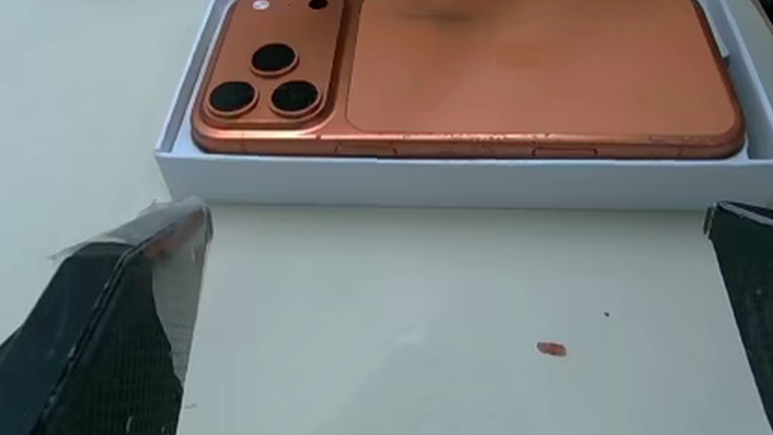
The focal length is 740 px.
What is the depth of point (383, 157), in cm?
21.5
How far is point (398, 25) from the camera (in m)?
0.244
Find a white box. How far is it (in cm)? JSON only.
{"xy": [688, 184], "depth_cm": 20.1}
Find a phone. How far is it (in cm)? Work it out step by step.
Pixel: (465, 73)
Edge pixels: (205, 73), (725, 73)
Apparent size = 725 − 205 = 520 px
Real size ≈ 16.1 cm
Distance = focal length × real size / apparent size = 740 × 16.1 / 520 = 22.9 cm
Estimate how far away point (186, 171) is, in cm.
21.2
